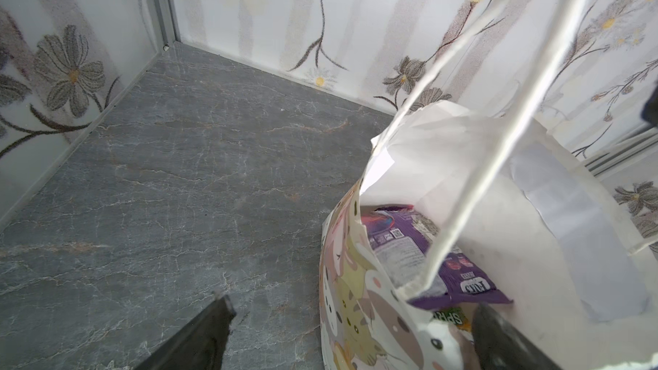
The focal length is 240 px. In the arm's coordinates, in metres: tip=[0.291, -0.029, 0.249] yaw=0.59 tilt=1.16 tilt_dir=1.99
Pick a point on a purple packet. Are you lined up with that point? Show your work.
Purple packet: at (408, 245)
Spot straight below the gripper: (271, 355)
Offset right in the image ≈ 0.107 m
Offset up in the image ≈ 0.080 m
Image right, in the arm's axes = (cos(yaw), sin(yaw)) = (cos(0.59), sin(0.59)) = (0.831, 0.556)
Image up, in the arm's axes = (-sin(yaw), cos(yaw)) = (-0.556, 0.831)
Move = offset right * image right + offset up * image up = 0.107 * (0.831, 0.556) + 0.080 * (-0.556, 0.831) = (0.044, 0.126) m
Target = tip + move = (0.291, -0.029) + (0.044, 0.126) = (0.335, 0.097) m
Length of the move = sqrt(0.044^2 + 0.126^2) = 0.133 m
Lined up (within 0.02 m)? 0.133 >= 0.02, so no
